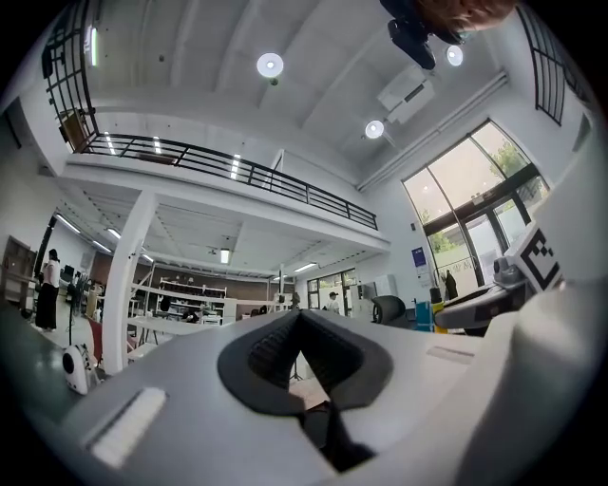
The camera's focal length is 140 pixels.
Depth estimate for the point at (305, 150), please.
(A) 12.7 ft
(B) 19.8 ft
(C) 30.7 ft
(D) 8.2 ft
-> (A)
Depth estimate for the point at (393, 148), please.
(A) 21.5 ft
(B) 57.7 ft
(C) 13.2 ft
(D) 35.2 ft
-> (C)
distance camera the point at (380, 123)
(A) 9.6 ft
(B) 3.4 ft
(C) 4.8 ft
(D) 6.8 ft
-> (A)
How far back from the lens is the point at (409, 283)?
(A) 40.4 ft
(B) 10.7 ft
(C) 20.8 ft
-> (B)
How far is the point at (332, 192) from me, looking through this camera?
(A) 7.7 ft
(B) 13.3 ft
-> (B)
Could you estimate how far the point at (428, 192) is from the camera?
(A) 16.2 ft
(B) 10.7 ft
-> (B)
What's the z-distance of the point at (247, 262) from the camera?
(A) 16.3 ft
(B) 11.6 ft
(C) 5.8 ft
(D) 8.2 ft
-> (A)
